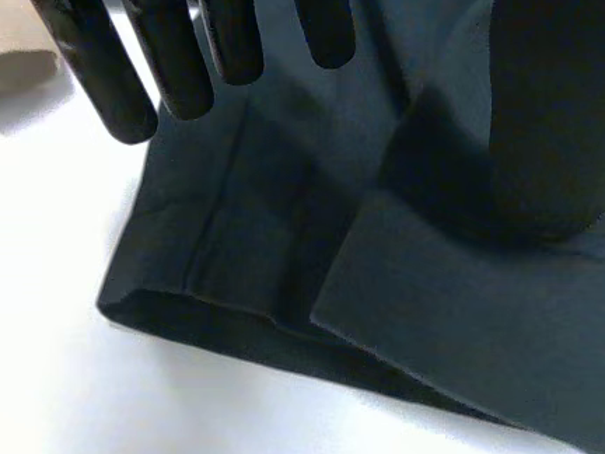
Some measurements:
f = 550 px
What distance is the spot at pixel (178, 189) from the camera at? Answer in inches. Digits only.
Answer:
7.9
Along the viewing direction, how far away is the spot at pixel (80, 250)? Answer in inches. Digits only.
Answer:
7.9
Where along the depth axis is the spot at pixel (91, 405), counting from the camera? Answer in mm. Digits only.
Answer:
175
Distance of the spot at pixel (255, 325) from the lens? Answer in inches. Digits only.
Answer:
7.1
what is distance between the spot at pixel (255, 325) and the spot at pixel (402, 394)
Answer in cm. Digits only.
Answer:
5.1
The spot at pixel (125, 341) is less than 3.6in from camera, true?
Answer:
No
